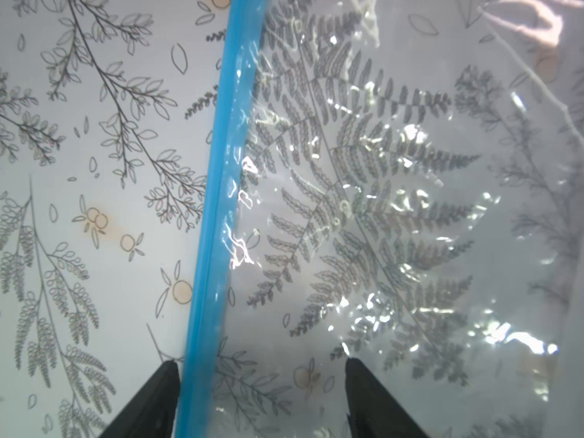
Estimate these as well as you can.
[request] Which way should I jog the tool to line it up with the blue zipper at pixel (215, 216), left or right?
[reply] I'd say left.
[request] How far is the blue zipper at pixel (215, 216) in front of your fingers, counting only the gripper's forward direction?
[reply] Close to 1.3 in.
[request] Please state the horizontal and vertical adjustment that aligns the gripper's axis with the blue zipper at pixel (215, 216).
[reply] Shift 0.7 in to the left and 1.7 in up.
